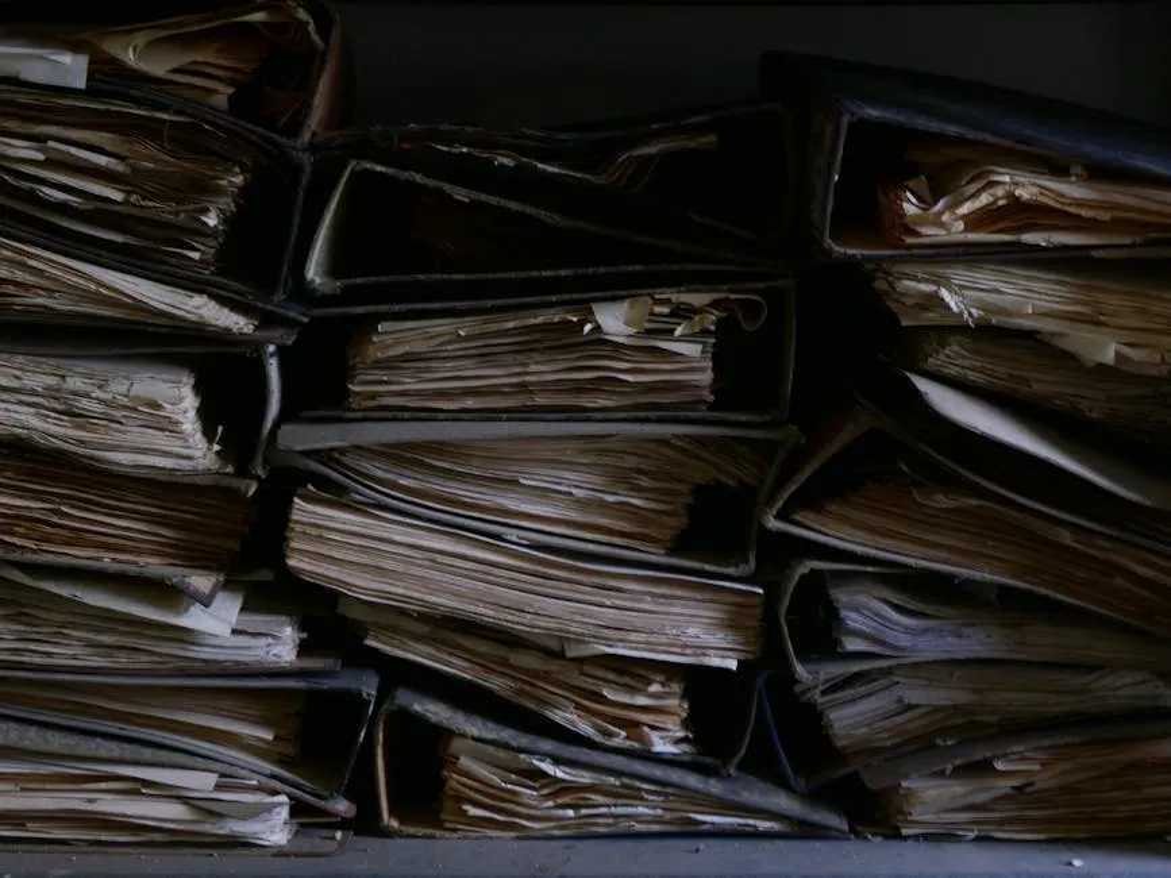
**What's the camera's distance to the binder located at (561, 481)?**
In camera coordinates, the binder located at (561, 481) has a depth of 890 mm.

